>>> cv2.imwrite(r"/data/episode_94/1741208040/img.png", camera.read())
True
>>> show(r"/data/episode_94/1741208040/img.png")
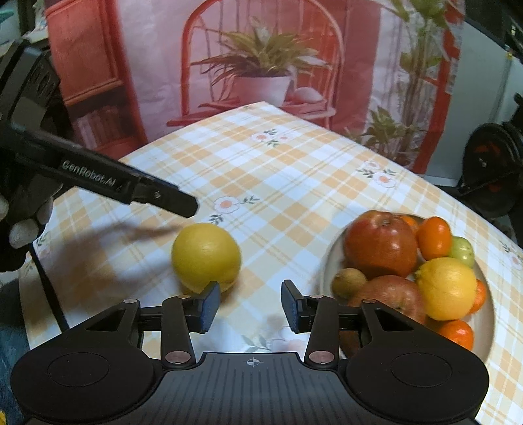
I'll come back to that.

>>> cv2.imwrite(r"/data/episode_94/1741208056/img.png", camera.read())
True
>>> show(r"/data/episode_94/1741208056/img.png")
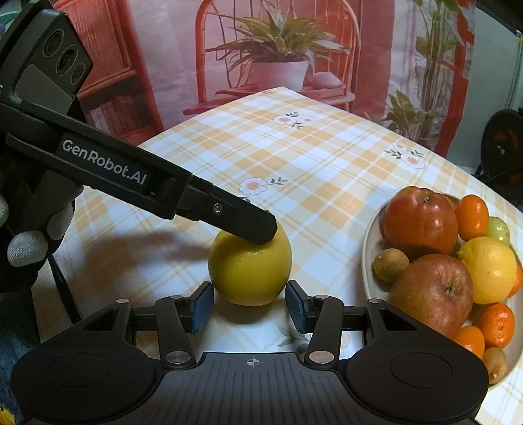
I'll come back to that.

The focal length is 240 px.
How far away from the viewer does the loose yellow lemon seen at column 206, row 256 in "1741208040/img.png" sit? 6.7 inches
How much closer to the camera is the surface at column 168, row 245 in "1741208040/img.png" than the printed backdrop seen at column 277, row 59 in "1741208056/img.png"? 9.2 inches
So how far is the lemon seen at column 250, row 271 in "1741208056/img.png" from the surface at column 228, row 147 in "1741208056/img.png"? 9.6 inches
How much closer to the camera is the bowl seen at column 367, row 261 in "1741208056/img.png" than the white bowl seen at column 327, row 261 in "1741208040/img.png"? 1.1 inches
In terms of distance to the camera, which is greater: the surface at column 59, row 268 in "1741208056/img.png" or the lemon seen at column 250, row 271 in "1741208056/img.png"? The surface at column 59, row 268 in "1741208056/img.png"
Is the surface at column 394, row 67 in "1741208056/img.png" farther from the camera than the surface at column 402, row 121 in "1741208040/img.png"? No
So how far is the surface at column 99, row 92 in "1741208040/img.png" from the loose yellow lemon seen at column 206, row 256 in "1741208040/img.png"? 22.3 inches
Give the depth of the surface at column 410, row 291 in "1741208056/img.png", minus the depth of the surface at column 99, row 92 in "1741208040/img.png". -13.1 inches
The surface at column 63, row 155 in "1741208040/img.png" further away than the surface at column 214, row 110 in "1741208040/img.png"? No
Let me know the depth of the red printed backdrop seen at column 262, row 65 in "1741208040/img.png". 19.5 inches
